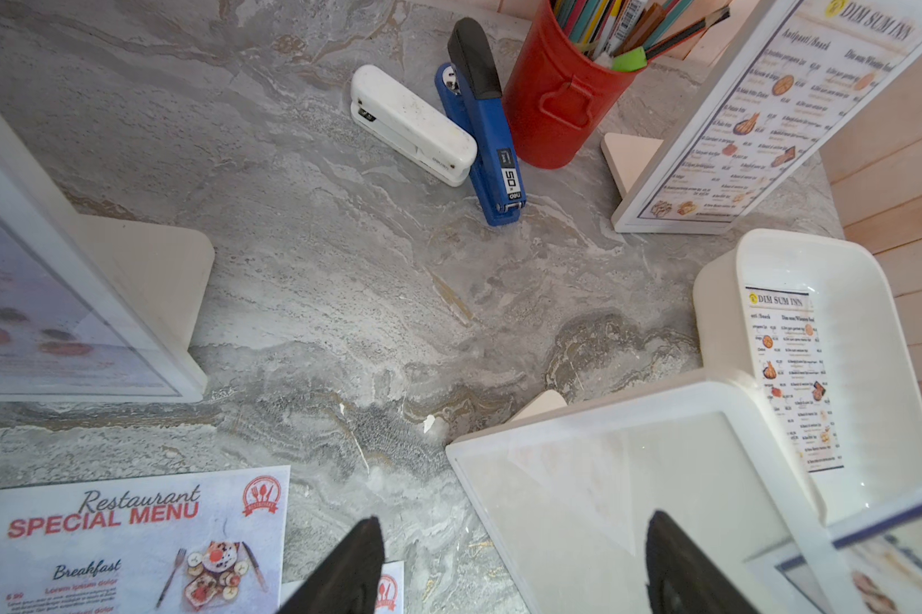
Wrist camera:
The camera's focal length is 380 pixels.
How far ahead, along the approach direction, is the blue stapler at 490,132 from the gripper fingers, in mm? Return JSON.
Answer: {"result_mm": 269}
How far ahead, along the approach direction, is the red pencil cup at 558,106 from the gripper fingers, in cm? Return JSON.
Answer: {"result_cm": 27.1}
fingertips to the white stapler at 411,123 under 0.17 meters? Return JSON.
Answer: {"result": false}
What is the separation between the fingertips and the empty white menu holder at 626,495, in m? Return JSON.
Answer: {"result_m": 0.067}
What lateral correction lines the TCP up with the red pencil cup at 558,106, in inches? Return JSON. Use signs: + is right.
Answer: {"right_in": 1.4}
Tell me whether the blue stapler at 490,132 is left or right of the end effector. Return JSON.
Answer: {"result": "left"}
